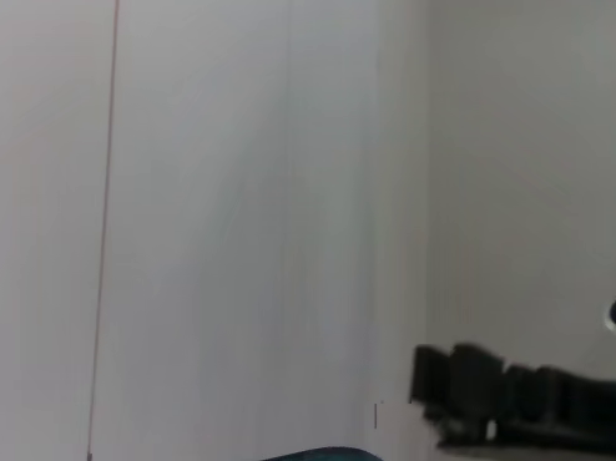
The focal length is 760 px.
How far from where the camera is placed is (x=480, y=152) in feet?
5.360

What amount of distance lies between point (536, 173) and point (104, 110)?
1.129 meters

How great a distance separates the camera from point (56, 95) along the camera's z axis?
600 mm

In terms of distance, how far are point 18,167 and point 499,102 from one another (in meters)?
1.263

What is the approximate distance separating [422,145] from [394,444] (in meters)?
0.631

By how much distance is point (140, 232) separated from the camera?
2.257 ft

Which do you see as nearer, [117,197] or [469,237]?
[117,197]

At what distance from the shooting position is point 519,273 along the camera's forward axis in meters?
1.554

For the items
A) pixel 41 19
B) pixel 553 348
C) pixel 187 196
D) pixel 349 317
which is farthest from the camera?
pixel 553 348

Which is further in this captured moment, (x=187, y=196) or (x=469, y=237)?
(x=469, y=237)

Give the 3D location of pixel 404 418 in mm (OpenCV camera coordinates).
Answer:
(181, 353, 1427)

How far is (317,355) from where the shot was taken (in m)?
1.049

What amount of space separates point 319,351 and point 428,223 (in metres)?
0.668

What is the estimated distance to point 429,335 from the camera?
1.609 m

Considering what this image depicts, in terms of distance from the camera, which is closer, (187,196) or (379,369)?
(187,196)

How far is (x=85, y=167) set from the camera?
24.66 inches

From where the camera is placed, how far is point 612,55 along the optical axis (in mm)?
1551

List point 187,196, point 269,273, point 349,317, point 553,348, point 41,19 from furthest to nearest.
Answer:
point 553,348 > point 349,317 > point 269,273 > point 187,196 > point 41,19

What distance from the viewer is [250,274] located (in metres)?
0.876

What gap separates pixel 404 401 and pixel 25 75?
1.042 m

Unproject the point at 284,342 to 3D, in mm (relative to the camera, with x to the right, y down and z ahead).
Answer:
(-29, 141, 956)

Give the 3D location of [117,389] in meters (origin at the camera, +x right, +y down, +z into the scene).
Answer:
(-0.161, 0.135, 0.650)

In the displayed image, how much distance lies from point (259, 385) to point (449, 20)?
1126 millimetres
